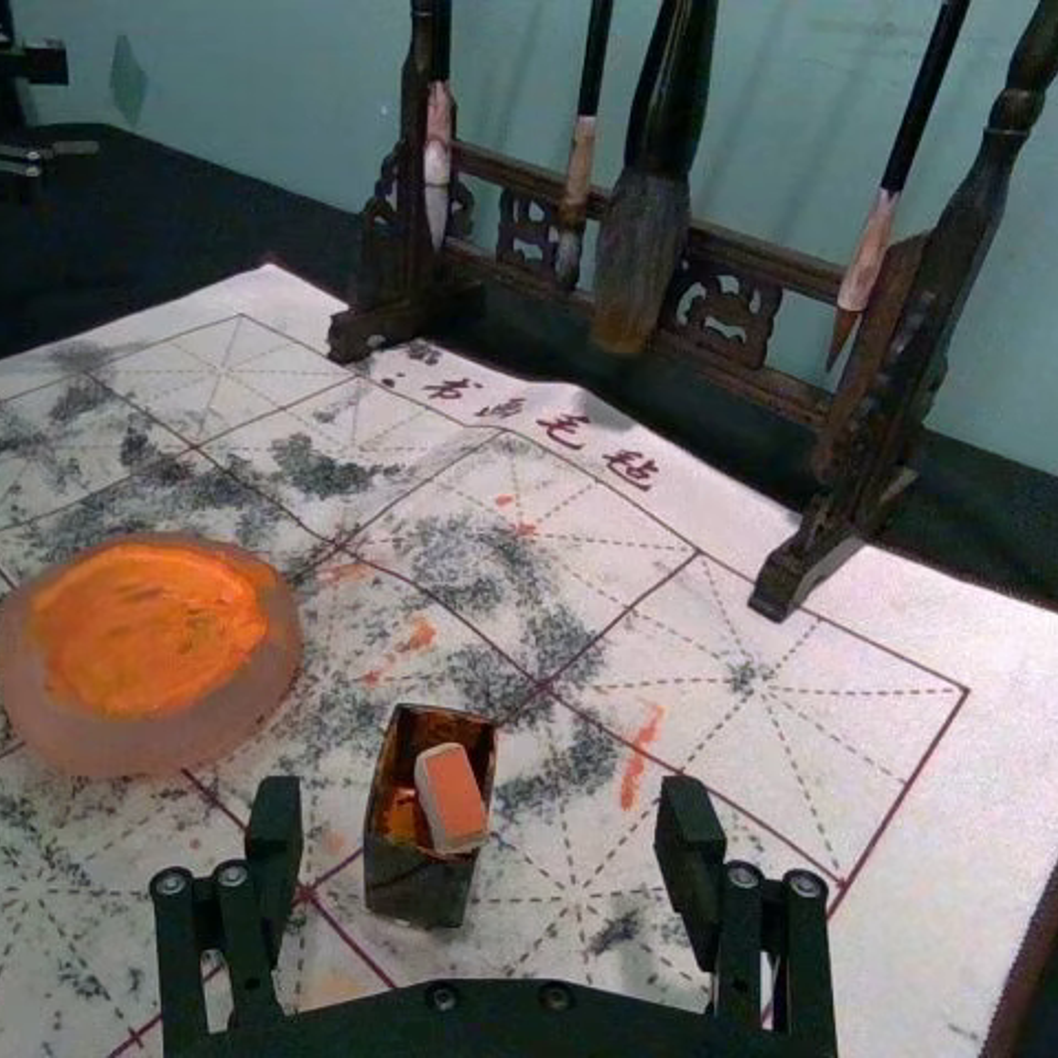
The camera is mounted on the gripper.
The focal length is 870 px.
<question>Compute the real length of the small block located at (x=448, y=792). Measure in centimeters. A rough figure will do.</question>
<answer>around 2 cm</answer>
<question>Depth estimate for the small block located at (x=448, y=792), please. Measure in centimeters. A rough figure will do.</question>
<answer>Roughly 17 cm from the viewpoint.</answer>
